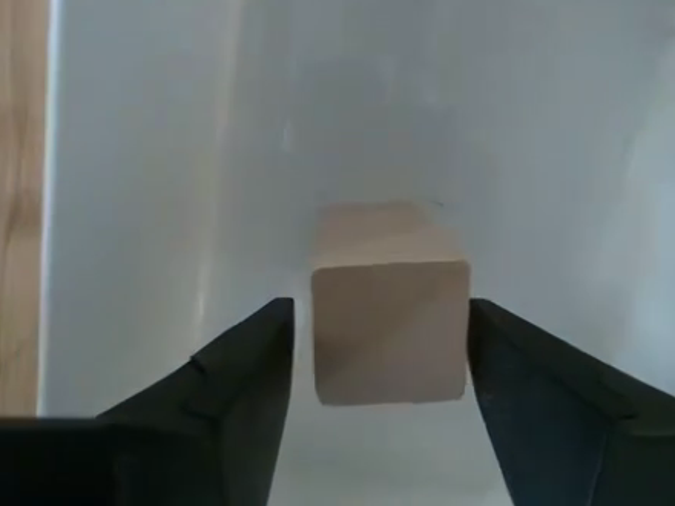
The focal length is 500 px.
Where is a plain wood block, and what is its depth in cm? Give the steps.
Position in the image: (391, 273)
Endpoints: (313, 303), (467, 303)
Apparent size = 467 - 313 = 154 px
Actual size ≈ 3.0 cm
Depth = focal length * actual size / apparent size = 500 * 3.0 / 154 = 9.7 cm
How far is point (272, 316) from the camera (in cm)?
9.2
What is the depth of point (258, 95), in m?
0.15
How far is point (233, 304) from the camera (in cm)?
16.6
